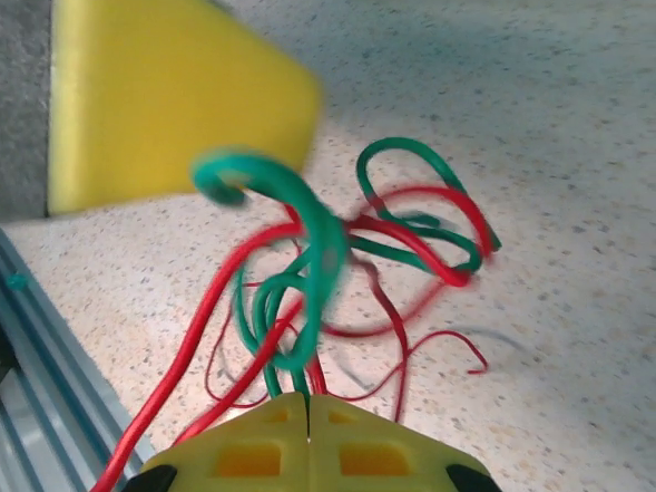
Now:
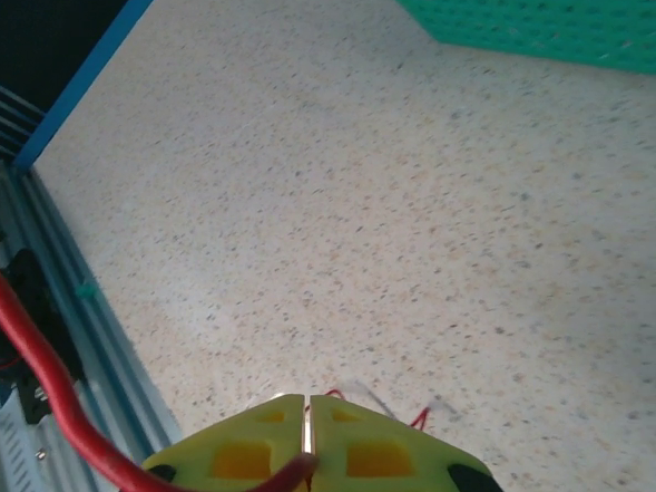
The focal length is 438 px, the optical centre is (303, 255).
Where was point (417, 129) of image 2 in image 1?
[332, 72]
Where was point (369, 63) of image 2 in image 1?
[284, 19]
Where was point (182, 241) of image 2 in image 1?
[112, 213]
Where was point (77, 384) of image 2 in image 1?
[10, 372]
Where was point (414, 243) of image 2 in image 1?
[336, 176]
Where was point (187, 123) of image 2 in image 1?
hidden
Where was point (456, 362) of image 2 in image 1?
[381, 278]
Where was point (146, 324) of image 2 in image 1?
[80, 299]
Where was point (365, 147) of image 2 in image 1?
hidden
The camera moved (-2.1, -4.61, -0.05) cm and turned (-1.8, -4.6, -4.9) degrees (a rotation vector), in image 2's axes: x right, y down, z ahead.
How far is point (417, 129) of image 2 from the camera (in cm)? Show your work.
In image 1: (332, 72)
Lens distortion: small
With the camera's turn undone = (332, 72) rotated by (1.8, 4.6, 4.9) degrees = (385, 58)
Shift in y = 58 - 129 = -71 px
Pixels from centre = 58 - 255 = -197 px
Depth = (focal length * move down - pixels from centre * move ahead) / shift = (438 * (-4.61) - (-197) * (-0.05)) / (-71) = (-2019.18 - 9.85) / (-71) = -2029.03 / (-71) = 28.6 cm
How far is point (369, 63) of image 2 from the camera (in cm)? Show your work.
In image 1: (284, 19)
Lens distortion: small
With the camera's turn undone = (284, 19) rotated by (1.8, 4.6, 4.9) degrees = (340, 1)
Shift in y = 1 - 63 = -62 px
Pixels from centre = 1 - 255 = -254 px
Depth = (focal length * move down - pixels from centre * move ahead) / shift = (438 * (-4.61) - (-254) * (-0.05)) / (-62) = (-2019.18 - 12.7) / (-62) = -2031.88 / (-62) = 32.8 cm
